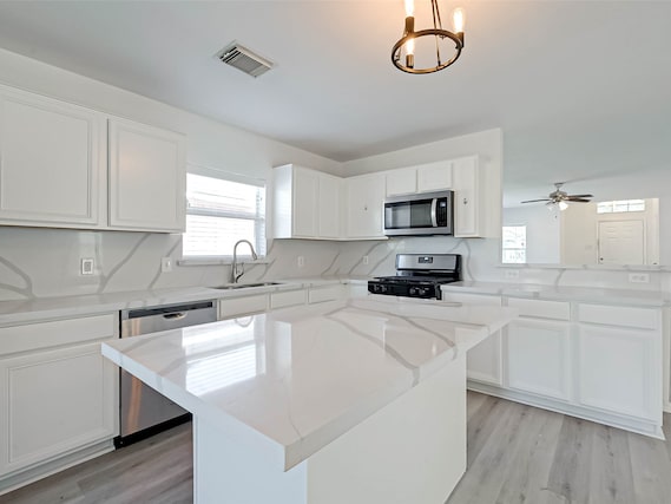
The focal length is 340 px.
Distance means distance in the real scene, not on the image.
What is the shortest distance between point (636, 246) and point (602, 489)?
28.3ft

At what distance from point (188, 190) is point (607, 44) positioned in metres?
3.07

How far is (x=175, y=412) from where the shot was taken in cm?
230

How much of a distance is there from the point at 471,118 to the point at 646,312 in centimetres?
192

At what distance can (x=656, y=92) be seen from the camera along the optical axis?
8.70 feet

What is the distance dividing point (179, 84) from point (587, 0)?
7.87 feet

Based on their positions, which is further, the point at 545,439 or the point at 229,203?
the point at 229,203

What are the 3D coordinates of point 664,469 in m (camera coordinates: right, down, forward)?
(1.82, 1.20, 2.00)

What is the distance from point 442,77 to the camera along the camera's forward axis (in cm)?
237

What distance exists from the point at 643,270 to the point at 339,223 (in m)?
2.73

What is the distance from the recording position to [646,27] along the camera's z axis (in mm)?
1885

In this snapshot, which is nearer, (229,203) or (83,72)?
(83,72)

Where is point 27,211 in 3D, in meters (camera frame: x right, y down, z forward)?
(-1.72, -0.22, 1.85)

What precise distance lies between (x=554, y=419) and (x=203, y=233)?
3154 mm

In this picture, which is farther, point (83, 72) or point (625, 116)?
point (625, 116)

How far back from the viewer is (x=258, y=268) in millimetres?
3521

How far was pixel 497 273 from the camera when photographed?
3375mm

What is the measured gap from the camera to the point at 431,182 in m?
3.44

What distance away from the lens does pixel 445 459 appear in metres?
1.60

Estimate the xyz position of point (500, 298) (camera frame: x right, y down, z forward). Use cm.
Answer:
(133, 37, 285)

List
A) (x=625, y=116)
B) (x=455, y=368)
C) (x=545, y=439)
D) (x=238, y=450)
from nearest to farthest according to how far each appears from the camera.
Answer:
(x=238, y=450) < (x=455, y=368) < (x=545, y=439) < (x=625, y=116)

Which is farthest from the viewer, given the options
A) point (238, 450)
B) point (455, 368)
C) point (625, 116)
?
point (625, 116)

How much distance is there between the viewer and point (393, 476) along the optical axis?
3.93 ft
